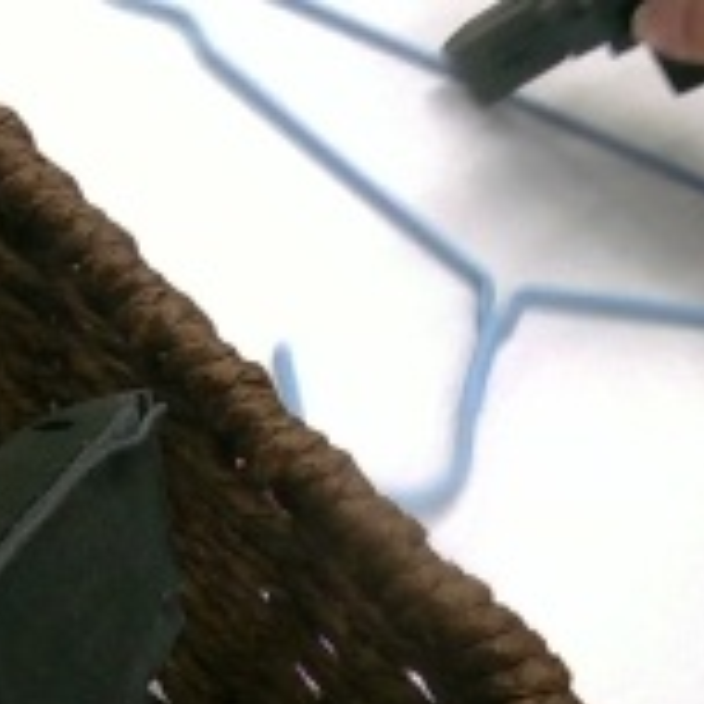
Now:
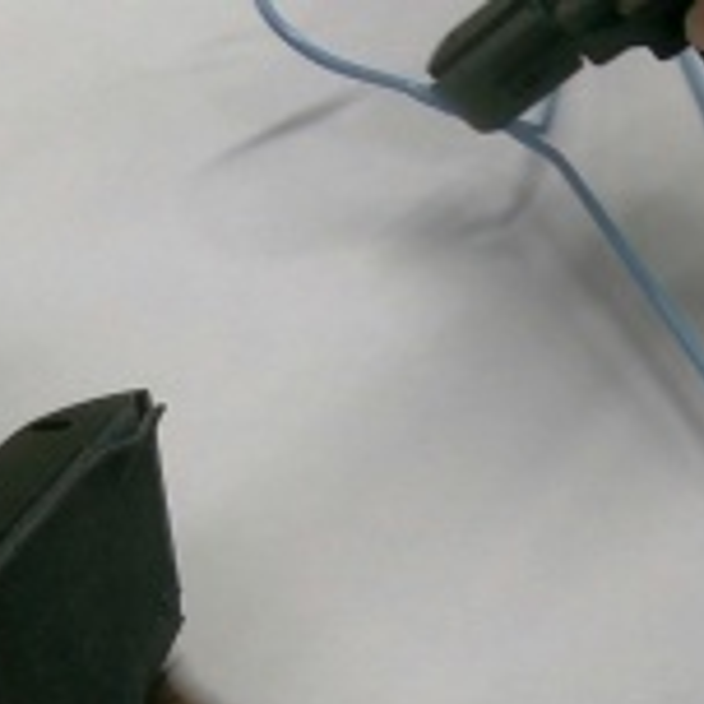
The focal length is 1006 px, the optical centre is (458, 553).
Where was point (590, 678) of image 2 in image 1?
[684, 651]
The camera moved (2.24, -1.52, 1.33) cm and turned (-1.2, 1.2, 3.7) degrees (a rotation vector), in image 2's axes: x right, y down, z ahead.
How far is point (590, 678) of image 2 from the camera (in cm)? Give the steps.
Same point in image 1: (684, 651)
Lens distortion: small
Corrected for the turn = (684, 651) rotated by (1.2, -1.2, -3.7) degrees = (667, 615)
Parallax in x = 667 - 590 = 77 px
Pixels from centre = 667 - 458 = 209 px
Depth = (focal length × move right - pixels from centre × move ahead) / parallax = (1006 × 2.24 - 209 × 1.33) / 77 = (2253.44 - 277.97) / 77 = 1975.47 / 77 = 25.7 cm
